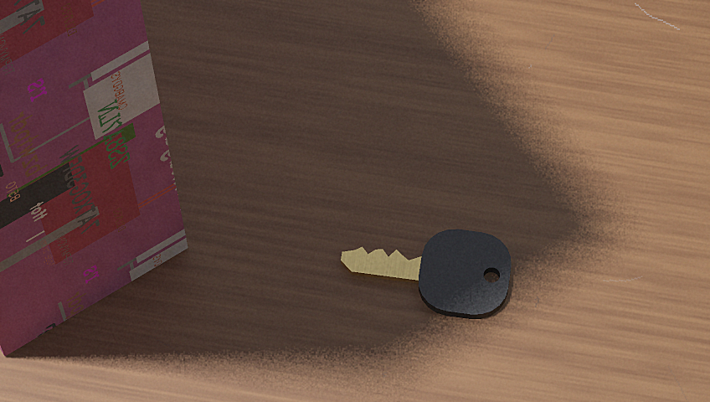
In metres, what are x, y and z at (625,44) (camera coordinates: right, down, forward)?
(0.069, -0.040, 0.600)

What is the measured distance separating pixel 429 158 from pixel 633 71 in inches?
2.25

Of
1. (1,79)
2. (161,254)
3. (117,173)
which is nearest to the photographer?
(1,79)

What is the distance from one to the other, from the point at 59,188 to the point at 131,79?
3.6cm

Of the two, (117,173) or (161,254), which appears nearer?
(117,173)

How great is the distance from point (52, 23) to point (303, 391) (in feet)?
0.462

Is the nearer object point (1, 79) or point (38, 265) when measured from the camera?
point (1, 79)

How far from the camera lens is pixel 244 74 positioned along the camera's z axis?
1.961 ft

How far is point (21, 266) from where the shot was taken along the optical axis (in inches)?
20.93

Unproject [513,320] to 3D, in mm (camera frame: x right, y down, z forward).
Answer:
(38, 29, 568)

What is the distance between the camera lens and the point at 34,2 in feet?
1.460

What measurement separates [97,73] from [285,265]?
109 millimetres

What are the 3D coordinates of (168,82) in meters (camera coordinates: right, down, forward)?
(-0.047, -0.030, 0.597)

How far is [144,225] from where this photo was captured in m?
0.552

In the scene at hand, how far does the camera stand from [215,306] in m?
0.571

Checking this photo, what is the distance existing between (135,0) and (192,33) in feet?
0.449

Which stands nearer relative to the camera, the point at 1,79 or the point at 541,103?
the point at 1,79

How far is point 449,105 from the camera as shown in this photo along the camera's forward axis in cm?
59.3

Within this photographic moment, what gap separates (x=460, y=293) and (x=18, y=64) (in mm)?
150

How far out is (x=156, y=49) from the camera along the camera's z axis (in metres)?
0.601

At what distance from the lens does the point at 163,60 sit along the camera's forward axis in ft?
1.968

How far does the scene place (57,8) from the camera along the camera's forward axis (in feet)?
1.482

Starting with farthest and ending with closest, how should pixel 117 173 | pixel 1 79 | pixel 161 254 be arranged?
pixel 161 254 > pixel 117 173 > pixel 1 79
